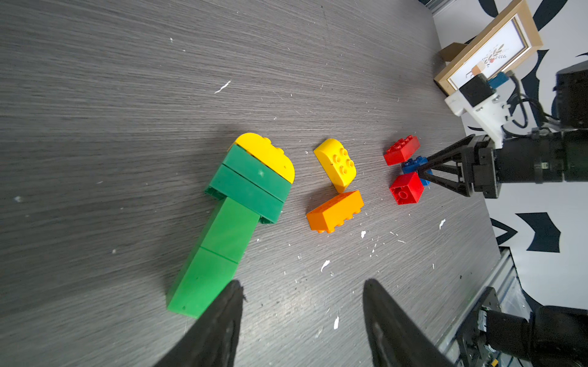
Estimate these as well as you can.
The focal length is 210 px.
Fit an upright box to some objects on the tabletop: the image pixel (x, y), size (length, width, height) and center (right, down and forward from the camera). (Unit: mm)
orange toy block: [332, 213]; [61, 25, 32]; [46, 29, 238] mm

